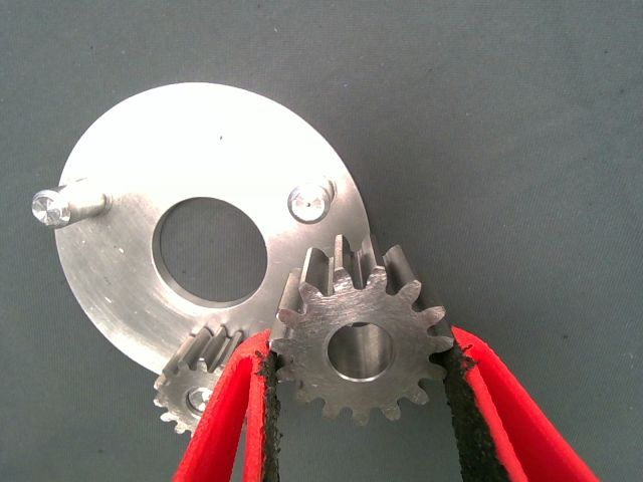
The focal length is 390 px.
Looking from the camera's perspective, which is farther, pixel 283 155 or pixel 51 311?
pixel 51 311

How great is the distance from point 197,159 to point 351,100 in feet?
0.206

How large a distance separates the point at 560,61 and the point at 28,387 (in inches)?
10.94

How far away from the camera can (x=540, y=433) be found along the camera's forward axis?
0.210 feet

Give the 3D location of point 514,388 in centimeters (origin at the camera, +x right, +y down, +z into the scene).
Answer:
(3.6, 2.6, 7.1)

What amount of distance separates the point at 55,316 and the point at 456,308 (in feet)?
0.606

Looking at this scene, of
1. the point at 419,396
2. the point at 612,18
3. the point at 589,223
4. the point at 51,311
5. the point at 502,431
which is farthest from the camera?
the point at 51,311

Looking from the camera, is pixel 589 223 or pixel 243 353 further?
pixel 589 223

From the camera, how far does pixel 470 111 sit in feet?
0.481

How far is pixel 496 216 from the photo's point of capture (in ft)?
0.518

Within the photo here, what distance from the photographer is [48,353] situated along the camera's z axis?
0.186 m

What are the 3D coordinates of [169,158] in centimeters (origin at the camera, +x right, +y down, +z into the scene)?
(-5.9, -3.5, 14.8)

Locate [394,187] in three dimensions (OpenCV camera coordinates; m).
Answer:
(0.028, -0.025, 0.157)

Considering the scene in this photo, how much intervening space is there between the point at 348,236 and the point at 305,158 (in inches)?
1.37

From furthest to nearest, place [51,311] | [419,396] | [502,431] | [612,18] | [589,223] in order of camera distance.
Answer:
[51,311], [589,223], [612,18], [419,396], [502,431]

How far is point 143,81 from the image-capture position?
149mm

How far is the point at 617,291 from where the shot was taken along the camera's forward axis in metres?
0.165

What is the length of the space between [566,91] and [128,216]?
17.6 cm

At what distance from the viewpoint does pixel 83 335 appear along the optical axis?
181 mm

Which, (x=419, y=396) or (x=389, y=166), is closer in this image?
(x=419, y=396)

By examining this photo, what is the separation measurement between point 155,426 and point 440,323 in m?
0.173

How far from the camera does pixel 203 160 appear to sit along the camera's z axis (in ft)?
0.485

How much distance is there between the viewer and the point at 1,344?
186 mm
